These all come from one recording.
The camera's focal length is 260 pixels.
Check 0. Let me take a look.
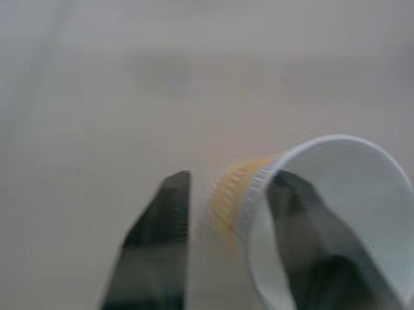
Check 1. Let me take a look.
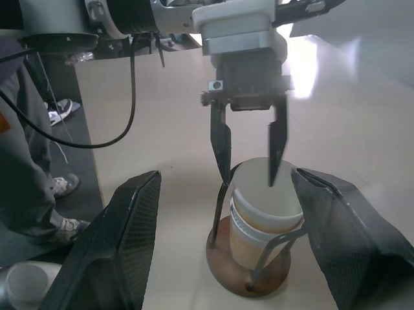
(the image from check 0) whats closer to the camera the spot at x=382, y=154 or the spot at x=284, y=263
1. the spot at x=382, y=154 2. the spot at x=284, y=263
2
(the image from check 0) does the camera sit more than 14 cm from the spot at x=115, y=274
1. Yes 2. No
2
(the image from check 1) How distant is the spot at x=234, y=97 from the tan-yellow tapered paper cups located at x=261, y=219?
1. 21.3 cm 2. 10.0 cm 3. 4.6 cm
2
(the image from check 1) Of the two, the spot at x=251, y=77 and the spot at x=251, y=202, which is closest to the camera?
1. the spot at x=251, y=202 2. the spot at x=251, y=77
2
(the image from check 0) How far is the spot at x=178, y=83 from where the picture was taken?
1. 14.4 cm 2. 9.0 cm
1
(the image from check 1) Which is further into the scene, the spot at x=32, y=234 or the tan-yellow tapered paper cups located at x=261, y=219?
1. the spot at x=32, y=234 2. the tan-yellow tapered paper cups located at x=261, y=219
1
